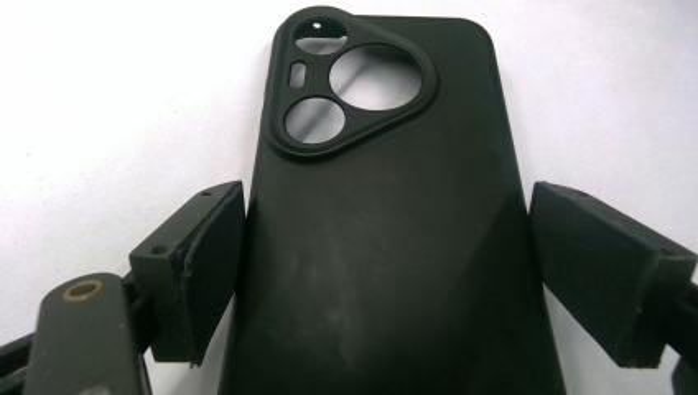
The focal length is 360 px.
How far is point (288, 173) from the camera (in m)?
0.092
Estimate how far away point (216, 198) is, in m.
0.079
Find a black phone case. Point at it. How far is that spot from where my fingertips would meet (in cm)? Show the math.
Where the fingertips would meet: pixel (380, 204), depth ≈ 11.2 cm
Black phone case: pixel (390, 305), depth ≈ 7.8 cm
Ahead = object depth − fingertip depth = 7.8 − 11.2 = -3.4 cm
Right of the fingertips ≈ -0.1 cm
Down from the fingertips ≈ 2.2 cm
Straight-line distance = √(ahead² + right² + down²) = √((-3.4)² + (-0.1)² + 2.2²) = 4.1 cm
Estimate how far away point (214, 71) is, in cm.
13.2
